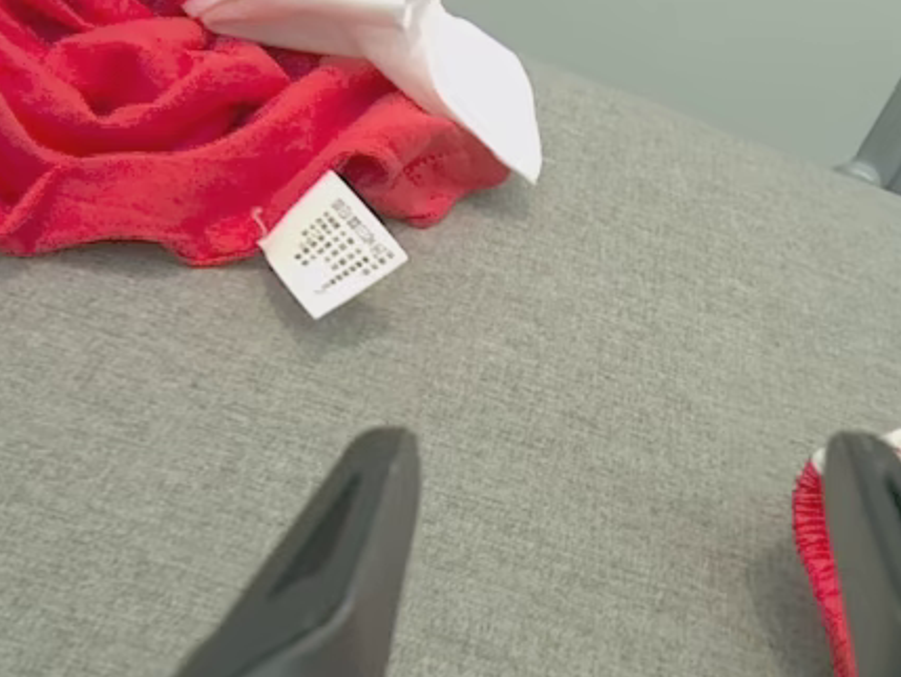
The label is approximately one inch in width.
